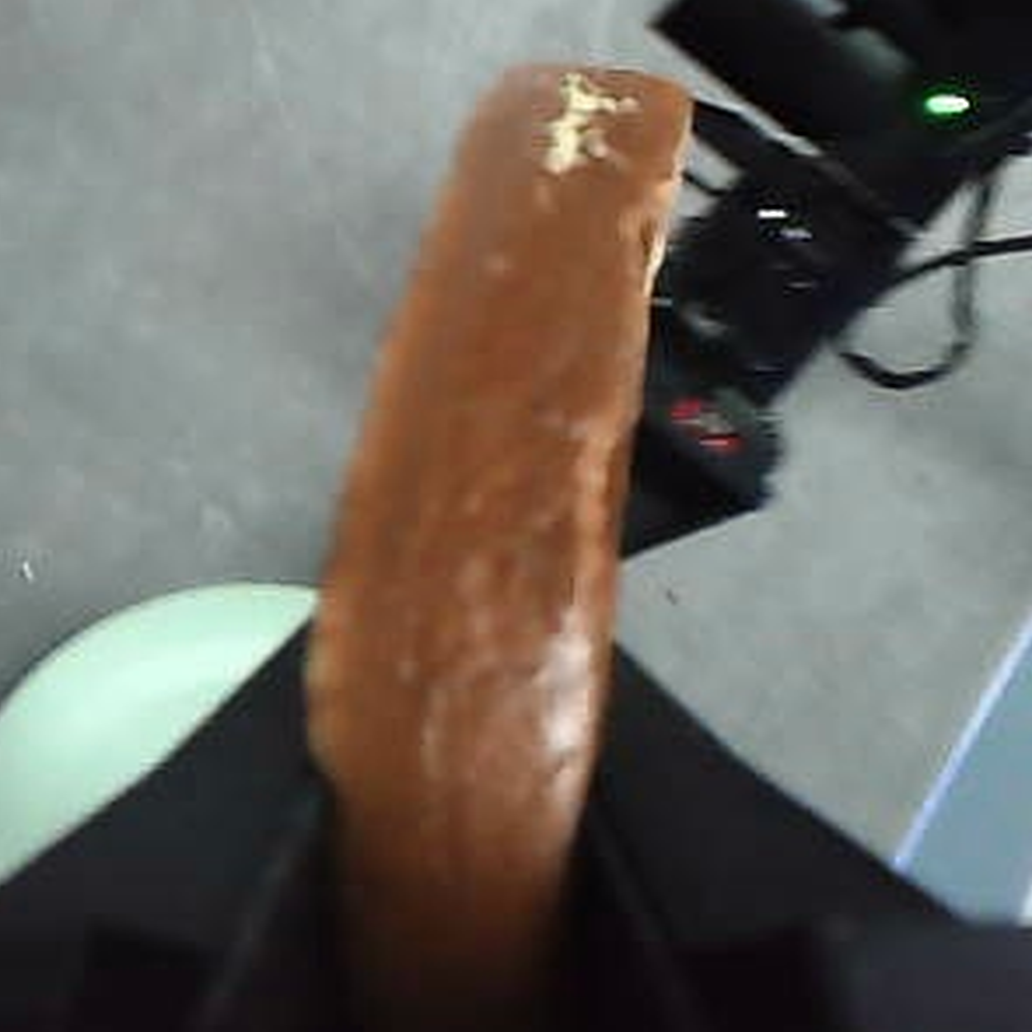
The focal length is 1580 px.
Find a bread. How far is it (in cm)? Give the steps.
Pixel: (488, 575)
Edges: (329, 556), (615, 604)
Span in pixels = √((615 - 329)² + (604 - 556)²) = 290 px
Real span ≈ 1.7 cm
Distance from the camera = focal length × real span / span in pixels = 1580 × 1.7 / 290 = 9.3 cm
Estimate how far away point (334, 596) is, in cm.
9.0
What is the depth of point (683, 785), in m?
0.092
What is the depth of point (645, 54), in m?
0.992
